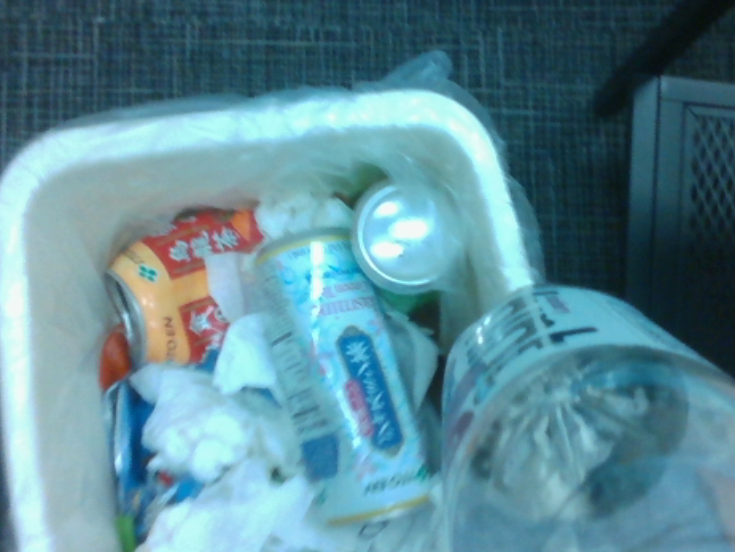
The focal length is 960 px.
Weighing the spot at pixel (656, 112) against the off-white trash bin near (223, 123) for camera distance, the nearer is the off-white trash bin near (223, 123).
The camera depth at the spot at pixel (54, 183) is 60.0 centimetres.
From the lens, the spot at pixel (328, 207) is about 68.8 centimetres away.
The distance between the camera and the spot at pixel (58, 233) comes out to 62.5 centimetres.
